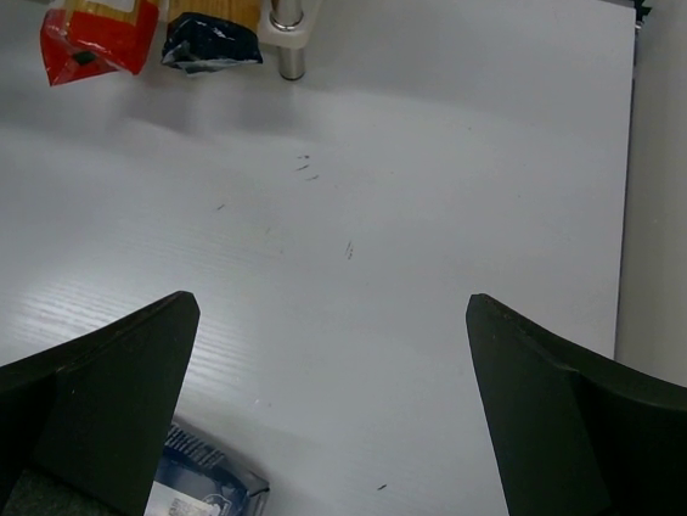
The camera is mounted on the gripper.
| nearer of the dark blue pack at pixel 198,503 and the red packet at pixel 96,16 | dark blue pack |
| nearer of pixel 673,9 and the shelf leg at pixel 291,16 | shelf leg at pixel 291,16 |
| nearer of pixel 409,135 and pixel 555,491 | pixel 555,491 |
| nearer of pixel 341,414 and pixel 615,366 | pixel 615,366 |
| nearer of pixel 271,73 and pixel 116,330 | pixel 116,330 |
